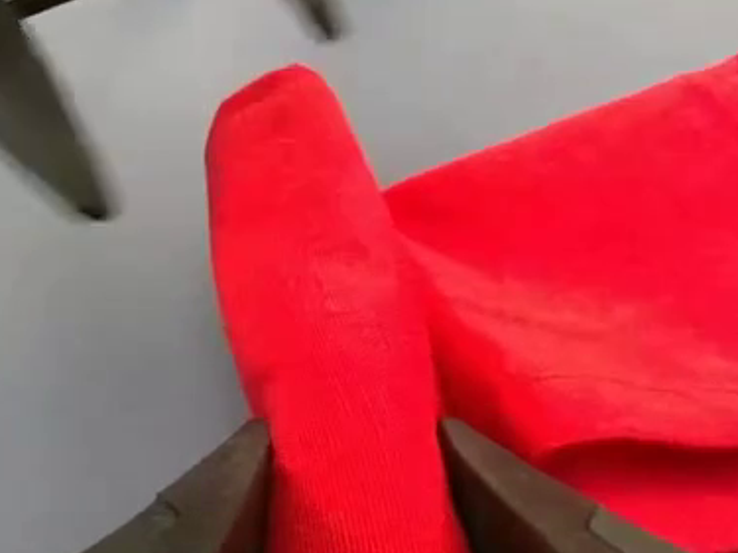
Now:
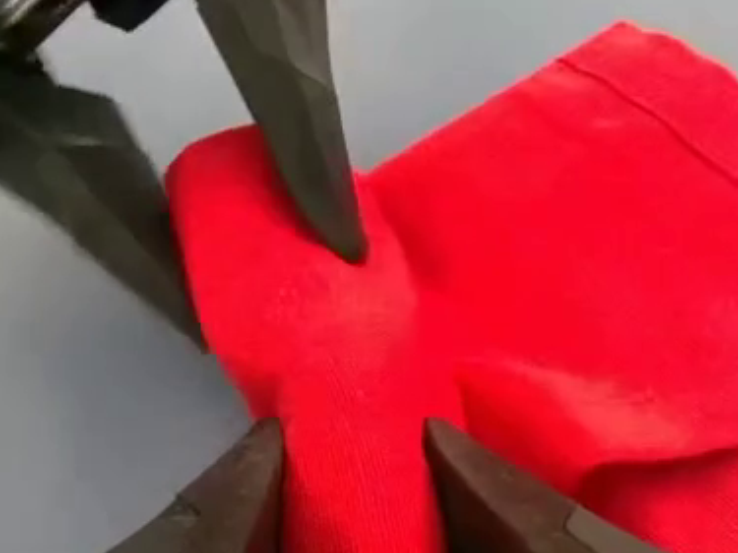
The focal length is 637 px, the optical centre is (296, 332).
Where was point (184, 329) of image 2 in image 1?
moved
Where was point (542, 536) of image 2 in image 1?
on the gripper
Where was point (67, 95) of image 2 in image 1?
moved
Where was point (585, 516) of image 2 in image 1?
on the gripper
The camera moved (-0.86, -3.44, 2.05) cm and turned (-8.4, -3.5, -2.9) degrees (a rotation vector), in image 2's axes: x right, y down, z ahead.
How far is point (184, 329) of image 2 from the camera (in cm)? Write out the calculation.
Match in image 1: it moved, so can't triangulate
Estimated depth ≈ 13.3 cm
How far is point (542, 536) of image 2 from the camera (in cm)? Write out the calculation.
Match in image 1: it moves with the camera, so can't triangulate
Estimated depth ≈ 6.6 cm
